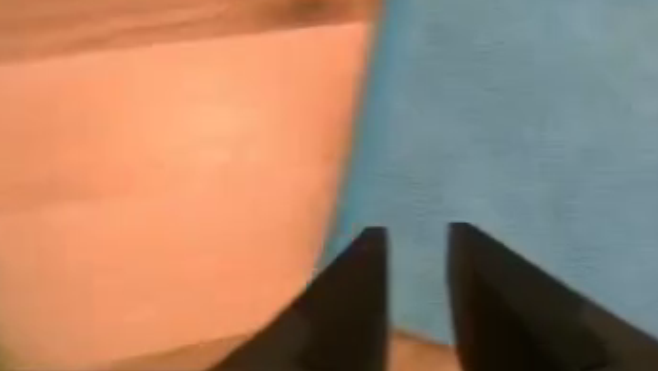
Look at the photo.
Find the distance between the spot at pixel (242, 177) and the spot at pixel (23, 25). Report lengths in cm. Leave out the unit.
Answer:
8
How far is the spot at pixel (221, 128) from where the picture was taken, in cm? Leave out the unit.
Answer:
18
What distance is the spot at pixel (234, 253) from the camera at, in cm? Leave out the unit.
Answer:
18
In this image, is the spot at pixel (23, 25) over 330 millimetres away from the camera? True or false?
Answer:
false
